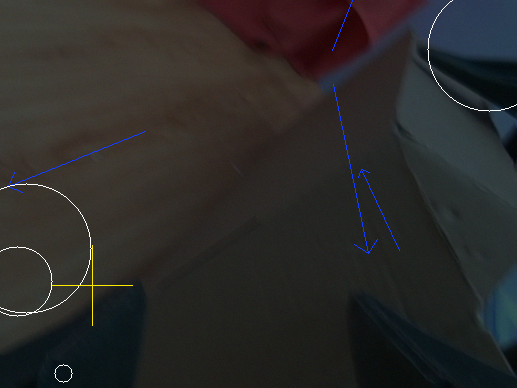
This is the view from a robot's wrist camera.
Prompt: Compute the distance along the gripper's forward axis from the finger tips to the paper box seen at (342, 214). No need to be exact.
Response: 1 in

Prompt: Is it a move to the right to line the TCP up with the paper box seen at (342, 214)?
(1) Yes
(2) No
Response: 1

